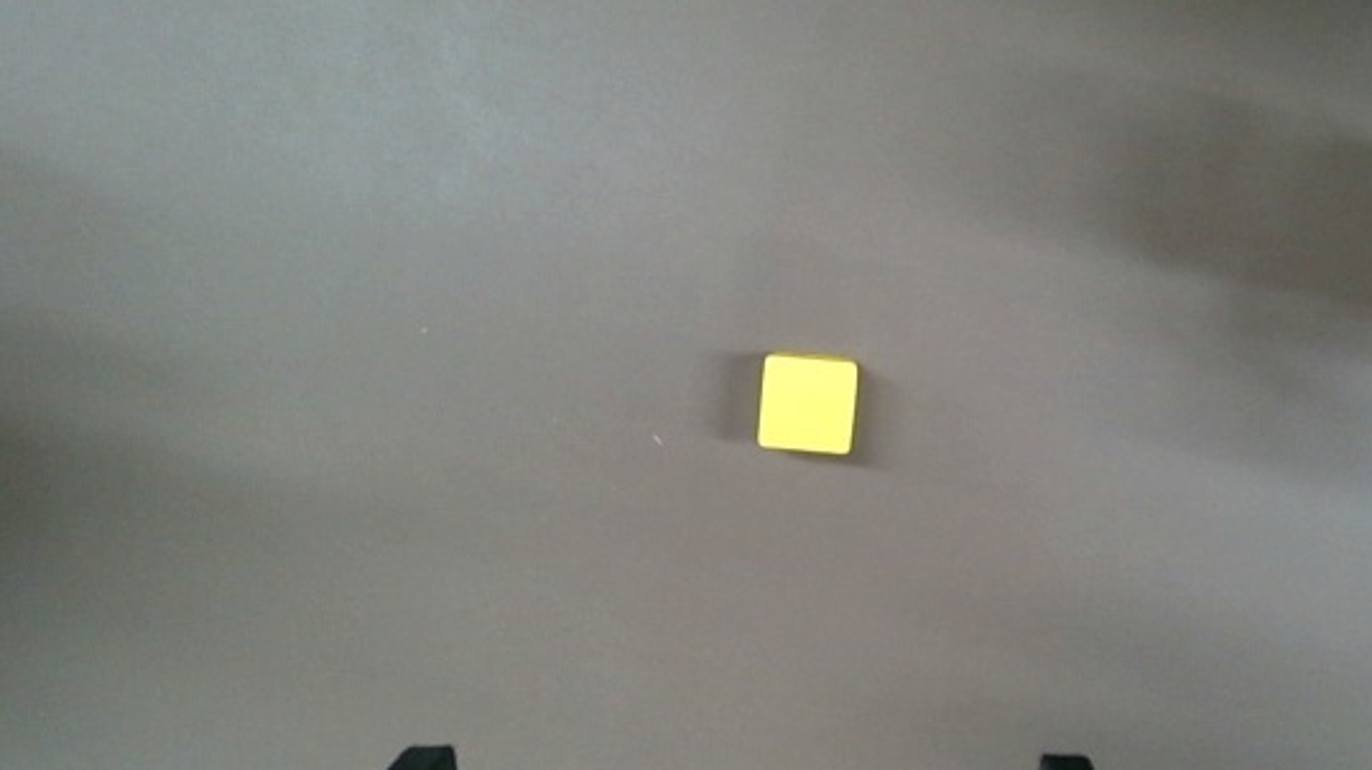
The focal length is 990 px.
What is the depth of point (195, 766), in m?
0.602
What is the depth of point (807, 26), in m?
0.554
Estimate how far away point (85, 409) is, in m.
0.580
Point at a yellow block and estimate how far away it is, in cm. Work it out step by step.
Pixel: (807, 396)
Opposite edges: (763, 399), (855, 408)
Span in pixels = √((855 - 763)² + (408 - 399)²) = 92 px
Actual span ≈ 4.8 cm
Distance = focal length · actual span / span in pixels = 990 · 4.8 / 92 = 51.7 cm
